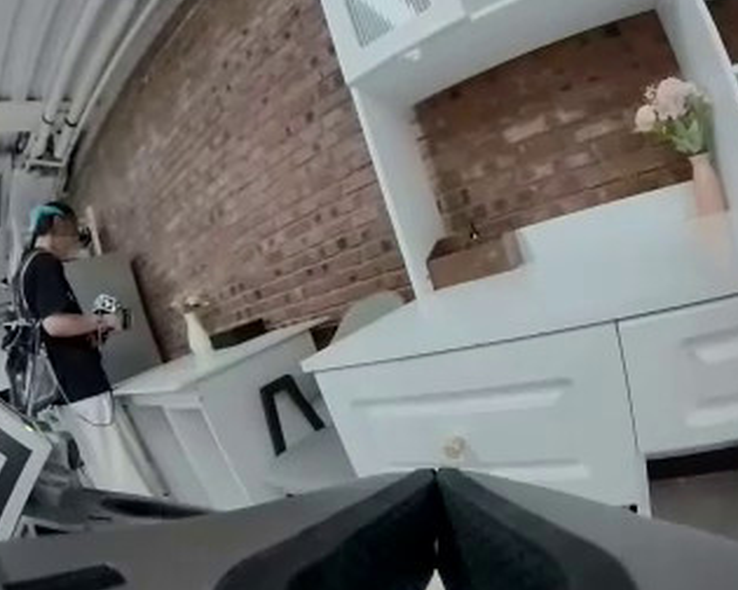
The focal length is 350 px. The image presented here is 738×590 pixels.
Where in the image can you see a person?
(62,319)

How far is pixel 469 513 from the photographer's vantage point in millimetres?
82

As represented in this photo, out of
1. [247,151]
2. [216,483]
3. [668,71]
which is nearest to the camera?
[668,71]

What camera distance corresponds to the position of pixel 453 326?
0.422 metres

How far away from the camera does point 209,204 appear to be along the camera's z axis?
5.460 feet

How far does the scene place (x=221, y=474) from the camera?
112.3cm

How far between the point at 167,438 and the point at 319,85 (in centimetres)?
144.3

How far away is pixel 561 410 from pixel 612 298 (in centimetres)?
12.5

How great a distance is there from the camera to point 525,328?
1.036ft

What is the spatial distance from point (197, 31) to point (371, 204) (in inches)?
54.10

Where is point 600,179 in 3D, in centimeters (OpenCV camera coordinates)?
(58.2, -30.5, 75.8)

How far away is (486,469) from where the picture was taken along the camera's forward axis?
385 mm

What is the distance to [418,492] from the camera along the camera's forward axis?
0.302ft

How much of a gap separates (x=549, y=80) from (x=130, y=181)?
2.451 meters

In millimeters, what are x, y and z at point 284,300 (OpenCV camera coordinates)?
(-356, 24, 1509)

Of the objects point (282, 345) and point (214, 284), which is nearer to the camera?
point (282, 345)

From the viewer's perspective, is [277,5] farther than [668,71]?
Yes

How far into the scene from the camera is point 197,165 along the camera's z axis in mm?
1659
